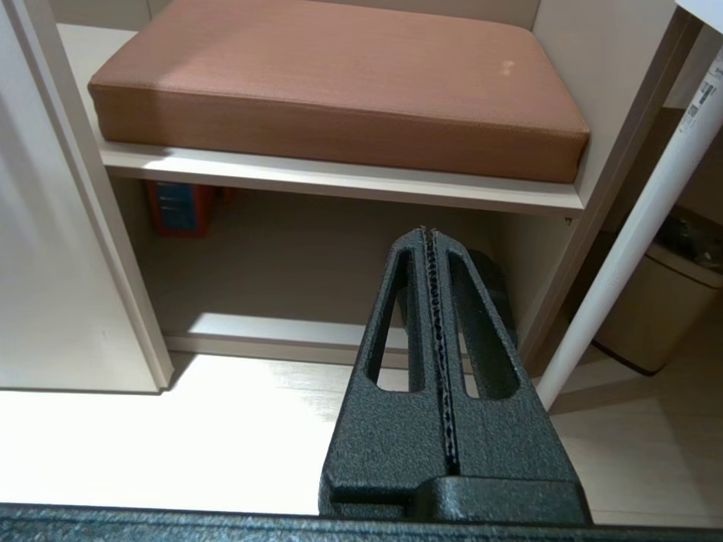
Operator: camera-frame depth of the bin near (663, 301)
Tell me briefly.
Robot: Somewhere near 84.2 centimetres.
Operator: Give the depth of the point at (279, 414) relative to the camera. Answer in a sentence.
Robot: I'd estimate 86.7 centimetres.
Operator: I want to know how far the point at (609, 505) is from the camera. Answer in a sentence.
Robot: I'd estimate 77.0 centimetres.
